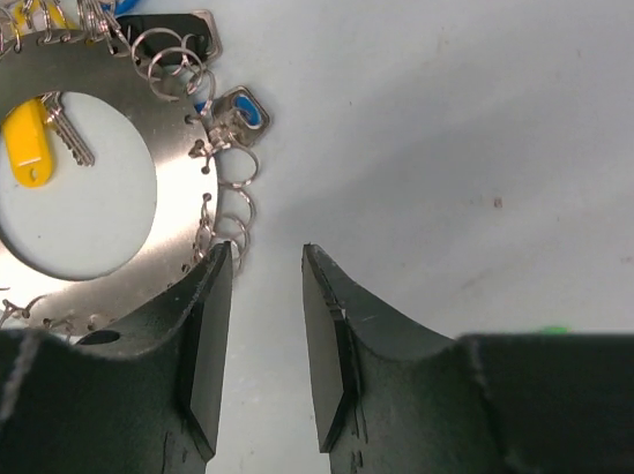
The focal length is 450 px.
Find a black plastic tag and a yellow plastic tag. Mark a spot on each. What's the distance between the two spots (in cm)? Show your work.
Black plastic tag: at (157, 23), depth: about 19.4 cm
Yellow plastic tag: at (28, 147), depth: about 20.5 cm
Difference across the image: about 8.1 cm
Depth difference = 20.5 - 19.4 = 1.1 cm
Straight-line distance = sqrt(difference across the image^2 + depth difference^2) = sqrt(8.1^2 + 1.1^2) = 8.2 cm
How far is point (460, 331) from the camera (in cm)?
19.4
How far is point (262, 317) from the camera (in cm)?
20.3
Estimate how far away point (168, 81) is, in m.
0.20
